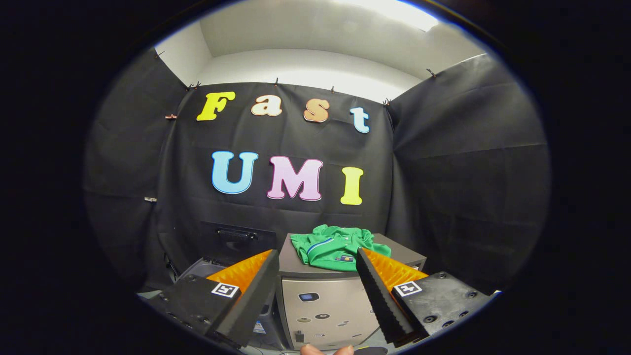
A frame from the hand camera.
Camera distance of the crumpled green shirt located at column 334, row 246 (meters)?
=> The crumpled green shirt located at column 334, row 246 sits about 0.360 m away.
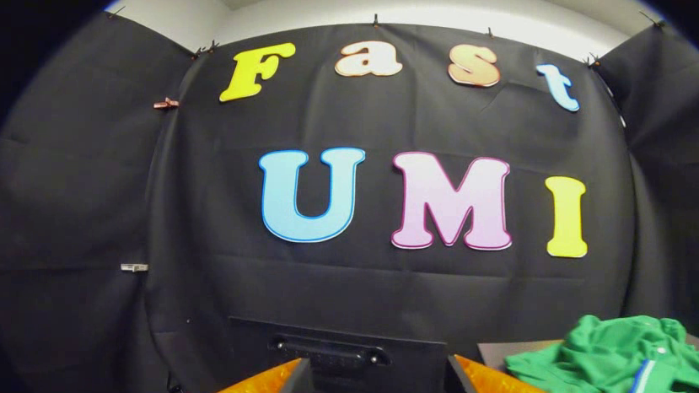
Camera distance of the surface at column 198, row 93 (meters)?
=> The surface at column 198, row 93 sits about 0.999 m away.
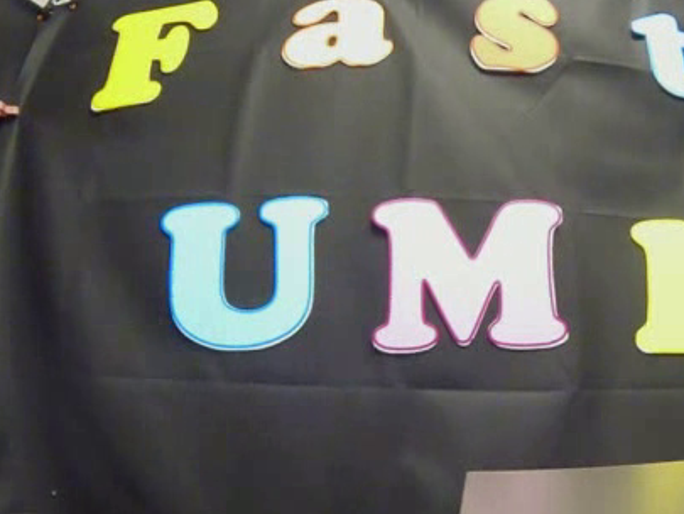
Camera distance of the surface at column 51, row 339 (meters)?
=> The surface at column 51, row 339 sits about 1.036 m away.
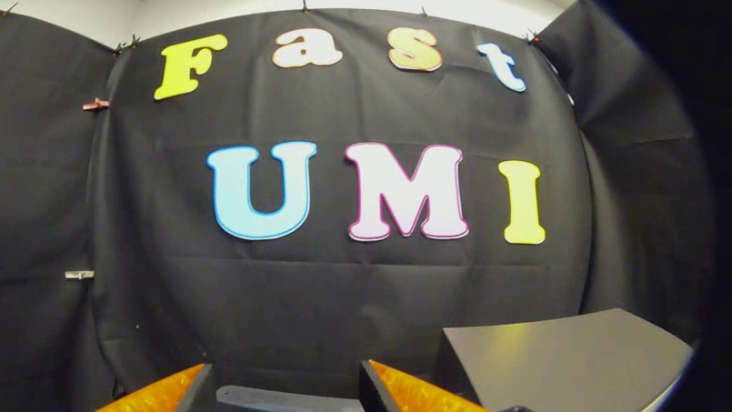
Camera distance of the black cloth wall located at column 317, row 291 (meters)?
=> The black cloth wall located at column 317, row 291 sits about 0.764 m away.
